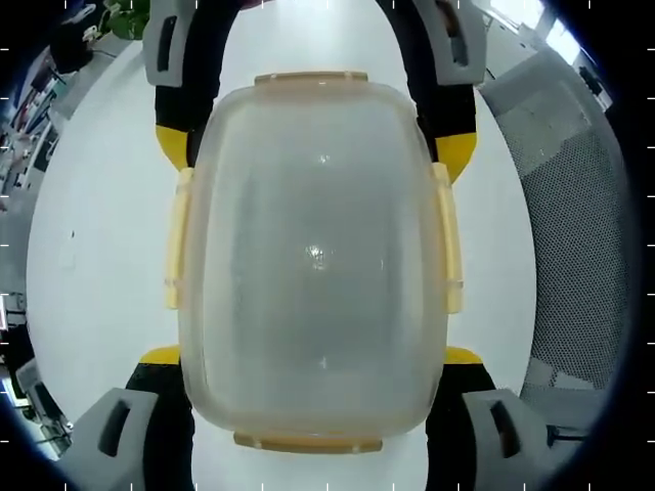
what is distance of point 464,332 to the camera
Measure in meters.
about 0.13 m

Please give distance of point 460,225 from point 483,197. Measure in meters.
about 0.04 m

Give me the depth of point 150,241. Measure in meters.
about 0.15 m

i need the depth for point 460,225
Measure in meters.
about 0.15 m

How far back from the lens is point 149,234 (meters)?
about 0.15 m

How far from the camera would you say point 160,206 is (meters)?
about 0.16 m

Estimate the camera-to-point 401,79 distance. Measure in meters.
about 0.18 m

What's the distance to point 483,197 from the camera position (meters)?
about 0.15 m

